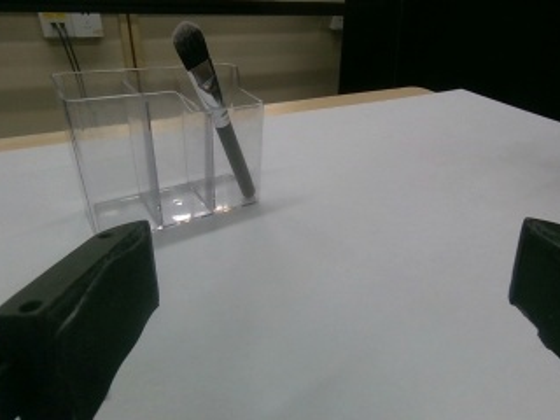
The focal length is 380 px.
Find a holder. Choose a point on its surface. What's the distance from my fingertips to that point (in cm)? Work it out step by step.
Where the fingertips would meet: pixel (328, 235), depth: about 11.4 cm
Holder: pixel (158, 177), depth: about 25.5 cm
Forward = object depth - fingertip depth = 25.5 - 11.4 = 14.1 cm
Right of the fingertips: about -10.2 cm
Down from the fingertips: about -2.9 cm
Straight-line distance = sqrt(forward^2 + right^2 + down^2) = sqrt(14.1^2 + (-10.2)^2 + (-2.9)^2) = 17.6 cm
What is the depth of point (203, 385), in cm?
18.1
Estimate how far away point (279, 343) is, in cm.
20.5
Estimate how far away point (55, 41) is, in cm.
118.9
